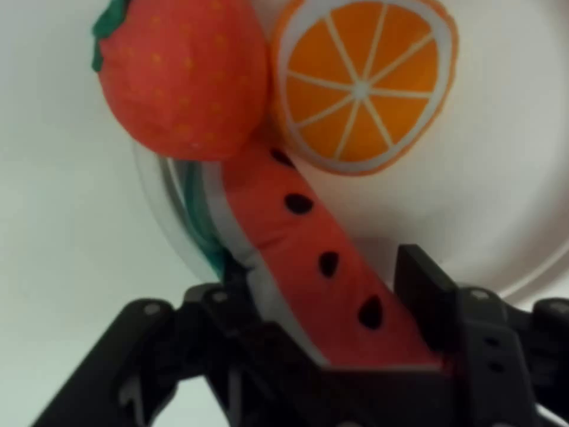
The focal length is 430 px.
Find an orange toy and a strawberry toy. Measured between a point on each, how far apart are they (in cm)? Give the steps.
Orange toy: at (360, 89), depth ≈ 12.4 cm
Strawberry toy: at (185, 80), depth ≈ 11.1 cm
Gap in the image plane ≈ 4.9 cm
Depth gap = 12.4 − 11.1 = 1.3 cm
Distance = √(gap in the image plane² + depth gap²) = √(4.9² + 1.3²) = 5.1 cm
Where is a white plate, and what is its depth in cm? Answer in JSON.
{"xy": [521, 148], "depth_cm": 15.1}
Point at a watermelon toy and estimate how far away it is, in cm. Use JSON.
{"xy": [266, 219], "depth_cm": 14.1}
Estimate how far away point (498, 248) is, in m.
0.16
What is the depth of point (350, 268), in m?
0.14
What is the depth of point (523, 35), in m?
0.14
